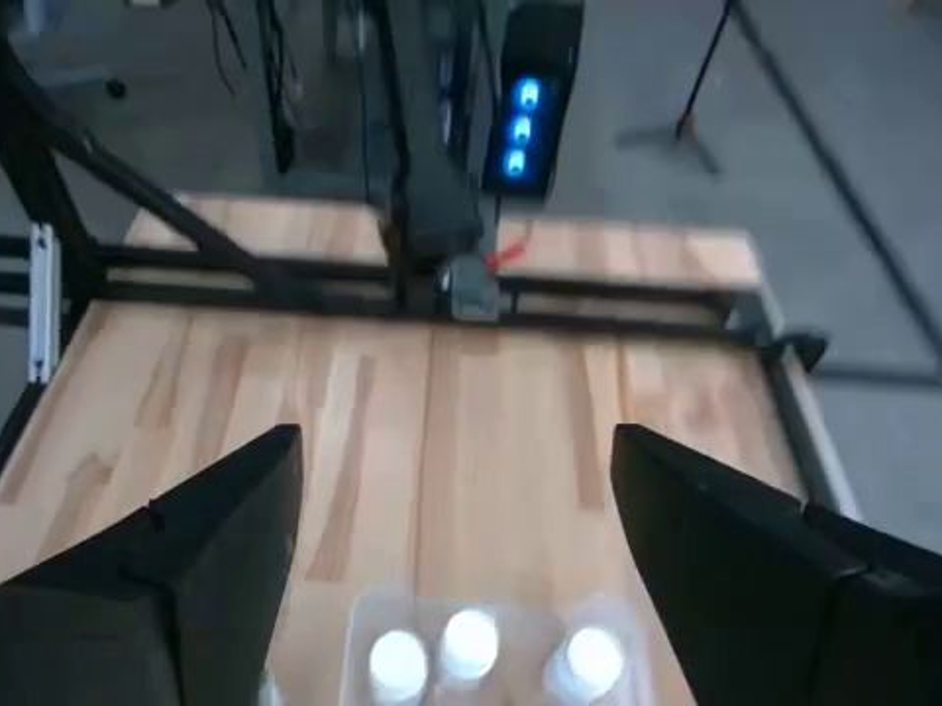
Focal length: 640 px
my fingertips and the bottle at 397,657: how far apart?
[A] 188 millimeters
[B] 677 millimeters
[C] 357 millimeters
[C] 357 millimeters
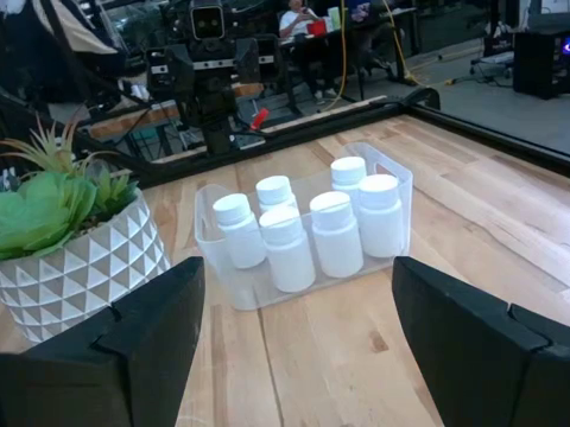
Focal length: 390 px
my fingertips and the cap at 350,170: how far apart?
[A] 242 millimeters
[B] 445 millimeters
[A] 242 millimeters
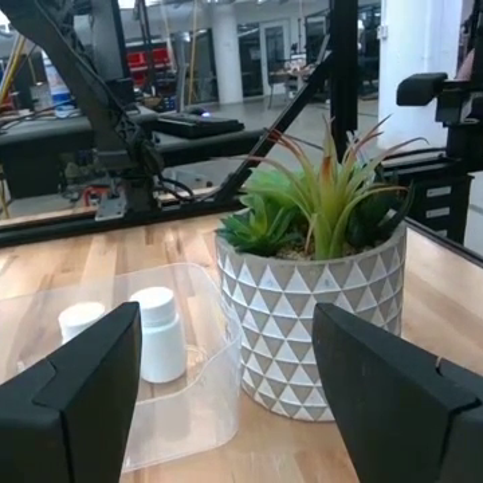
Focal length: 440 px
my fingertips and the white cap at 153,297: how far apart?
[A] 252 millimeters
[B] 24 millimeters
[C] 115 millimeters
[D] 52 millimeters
[A] 252 millimeters
